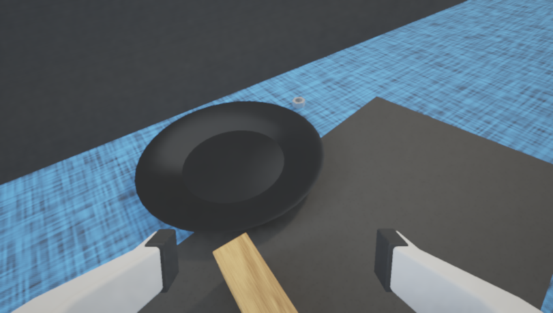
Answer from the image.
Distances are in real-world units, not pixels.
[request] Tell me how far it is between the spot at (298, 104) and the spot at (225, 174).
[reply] 15.2 cm
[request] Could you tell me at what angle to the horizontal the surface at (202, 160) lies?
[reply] 0 degrees
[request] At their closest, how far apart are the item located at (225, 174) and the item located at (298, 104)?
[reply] 3.3 cm
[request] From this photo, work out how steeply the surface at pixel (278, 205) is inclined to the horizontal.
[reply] 23 degrees
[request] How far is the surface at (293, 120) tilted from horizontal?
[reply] 23 degrees
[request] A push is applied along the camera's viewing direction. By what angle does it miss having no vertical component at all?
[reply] 43 degrees
